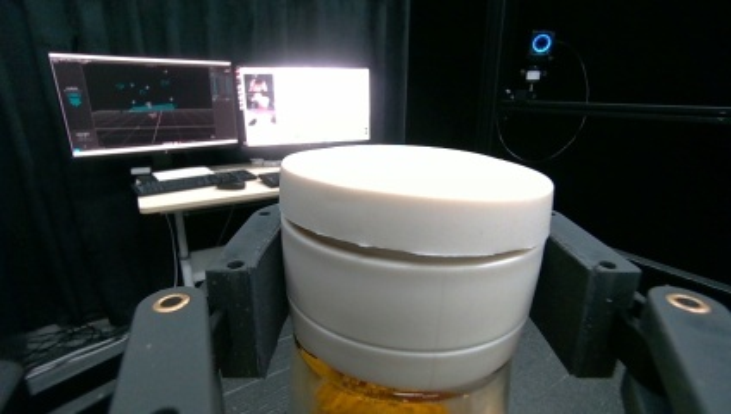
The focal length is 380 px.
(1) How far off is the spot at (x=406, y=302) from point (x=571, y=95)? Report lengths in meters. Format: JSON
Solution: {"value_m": 1.33}
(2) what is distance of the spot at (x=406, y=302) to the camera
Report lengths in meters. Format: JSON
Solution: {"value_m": 0.06}
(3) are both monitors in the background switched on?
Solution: Yes, both are on
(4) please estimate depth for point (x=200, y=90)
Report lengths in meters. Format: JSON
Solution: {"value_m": 1.49}
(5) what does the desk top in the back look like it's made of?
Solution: Light wood or laminate
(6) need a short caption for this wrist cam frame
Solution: Gripper around a white-lidded container
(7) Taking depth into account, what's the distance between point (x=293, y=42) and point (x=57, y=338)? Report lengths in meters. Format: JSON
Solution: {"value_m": 1.66}
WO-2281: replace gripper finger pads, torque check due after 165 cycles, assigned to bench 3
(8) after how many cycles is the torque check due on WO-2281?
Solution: 165 cycles
